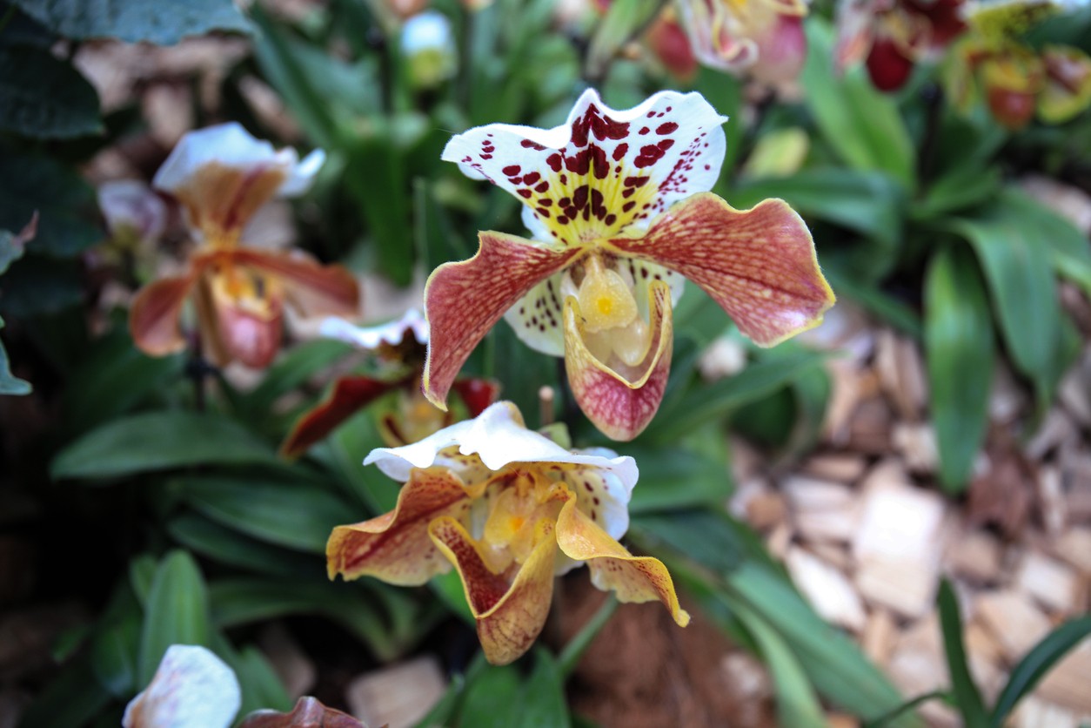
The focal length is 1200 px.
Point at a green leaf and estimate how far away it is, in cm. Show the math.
Location: (957, 361)
Edge pixels: (954, 250), (959, 490)
Span in pixels = sqrt((959 - 954)^2 + (490 - 250)^2) = 240 px
Real span: about 10.9 cm
Distance = focal length * real span / span in pixels = 1200 * 10.9 / 240 = 54.5 cm
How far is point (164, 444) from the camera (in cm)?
39.9
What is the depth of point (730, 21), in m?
0.418
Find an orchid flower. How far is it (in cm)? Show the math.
Location: (618, 253)
Edge pixels: (428, 283), (804, 224)
Span in pixels = sqrt((804 - 428)^2 + (283 - 224)^2) = 381 px
Real span: about 8.9 cm
Distance = focal length * real span / span in pixels = 1200 * 8.9 / 381 = 28.0 cm
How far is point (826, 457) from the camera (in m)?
0.565
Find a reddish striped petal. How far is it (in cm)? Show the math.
Location: (743, 263)
Edge pixels: (656, 219), (830, 305)
Span in pixels = sqrt((830 - 656)^2 + (305 - 219)^2) = 194 px
Real span: about 4.5 cm
Distance = focal length * real span / span in pixels = 1200 * 4.5 / 194 = 27.8 cm
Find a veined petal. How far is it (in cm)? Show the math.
Location: (600, 163)
Edge pixels: (447, 160), (725, 147)
Span in pixels = sqrt((725 - 447)^2 + (160 - 147)^2) = 278 px
Real span: about 6.4 cm
Distance = focal length * real span / span in pixels = 1200 * 6.4 / 278 = 27.6 cm
